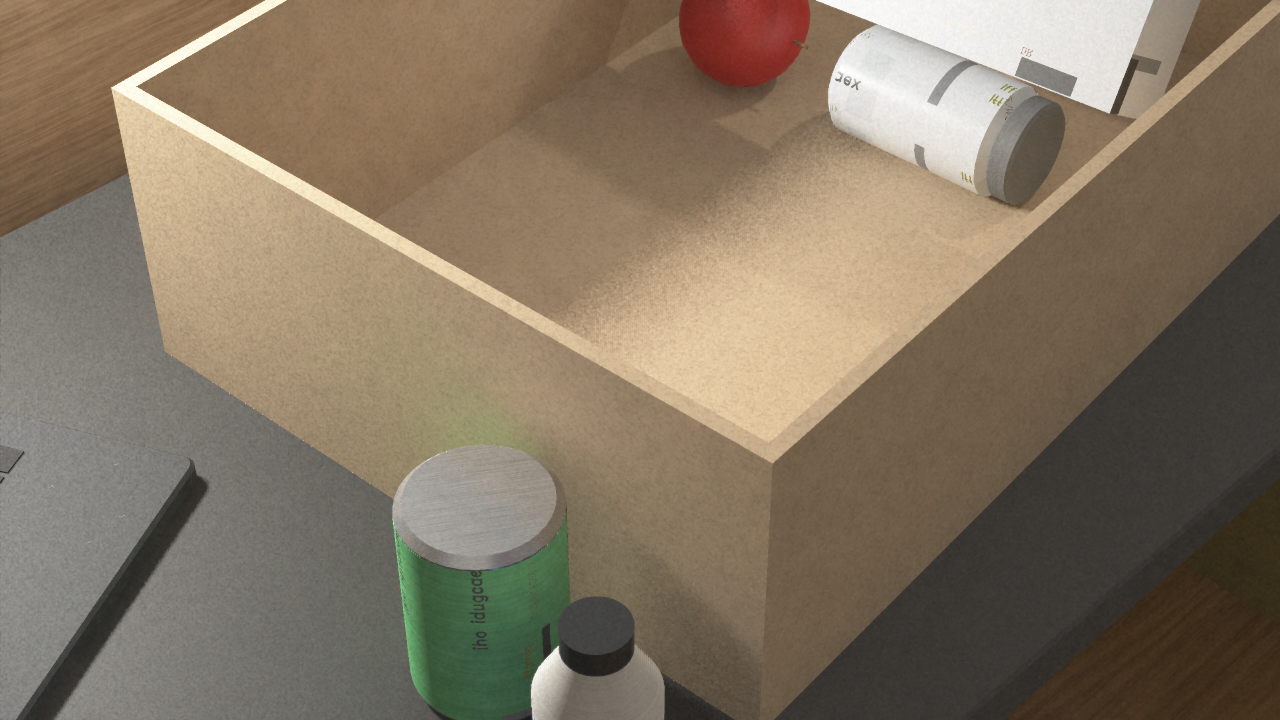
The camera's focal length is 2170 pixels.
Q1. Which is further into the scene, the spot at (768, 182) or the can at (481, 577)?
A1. The spot at (768, 182).

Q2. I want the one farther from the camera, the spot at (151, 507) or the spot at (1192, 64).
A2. The spot at (1192, 64).

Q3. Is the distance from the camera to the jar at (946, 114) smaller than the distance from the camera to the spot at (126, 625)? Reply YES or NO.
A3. NO.

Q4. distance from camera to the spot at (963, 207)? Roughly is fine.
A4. Approximately 1.24 meters.

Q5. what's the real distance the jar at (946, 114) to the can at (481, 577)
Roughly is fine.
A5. Approximately 0.46 meters.

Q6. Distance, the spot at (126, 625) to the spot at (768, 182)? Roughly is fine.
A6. Approximately 0.46 meters.

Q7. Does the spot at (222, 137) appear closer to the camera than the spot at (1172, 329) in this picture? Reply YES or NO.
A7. YES.

